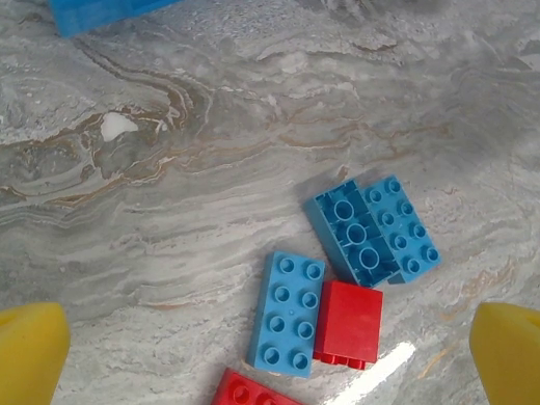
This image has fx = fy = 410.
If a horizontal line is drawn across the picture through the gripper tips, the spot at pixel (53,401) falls below it.
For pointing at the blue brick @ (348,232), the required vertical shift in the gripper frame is down.
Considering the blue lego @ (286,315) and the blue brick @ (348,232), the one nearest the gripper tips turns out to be the blue lego.
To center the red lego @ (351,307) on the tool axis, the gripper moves 0.046 metres to the right and 0.091 metres down.
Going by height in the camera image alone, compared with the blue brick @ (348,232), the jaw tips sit lower.
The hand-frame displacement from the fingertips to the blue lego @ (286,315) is 0.011 metres to the right, 0.096 metres down and 0.101 metres forward.
